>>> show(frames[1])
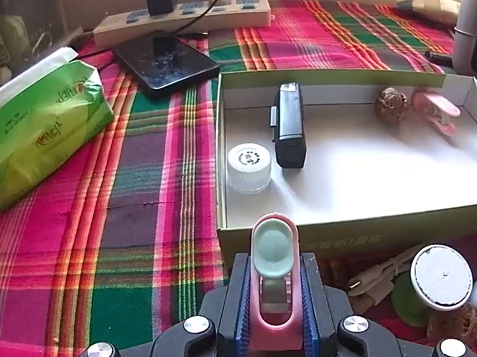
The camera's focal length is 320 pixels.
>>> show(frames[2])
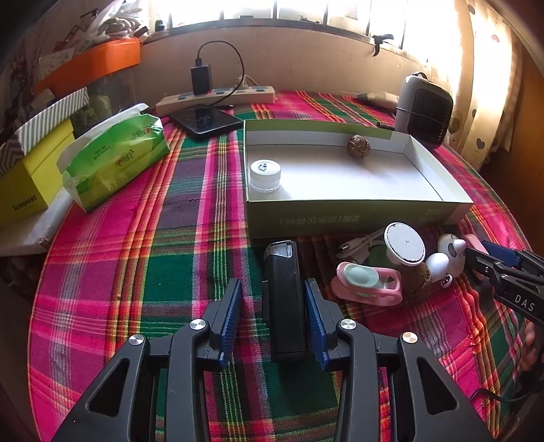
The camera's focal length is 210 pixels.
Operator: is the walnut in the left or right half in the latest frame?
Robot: right
